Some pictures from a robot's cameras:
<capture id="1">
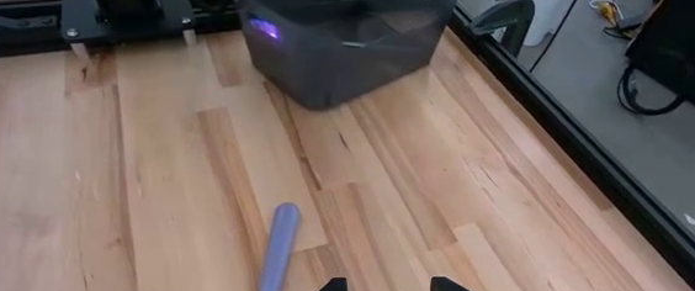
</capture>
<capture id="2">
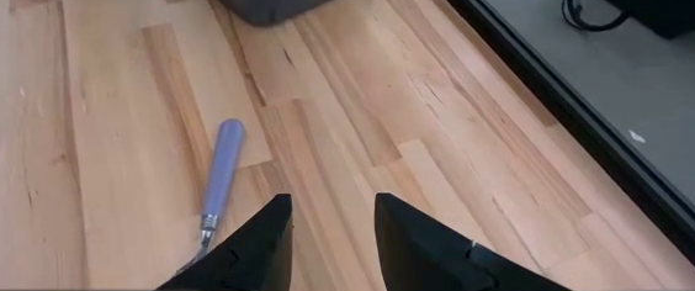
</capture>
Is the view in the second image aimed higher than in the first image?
No
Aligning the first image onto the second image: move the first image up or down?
Up
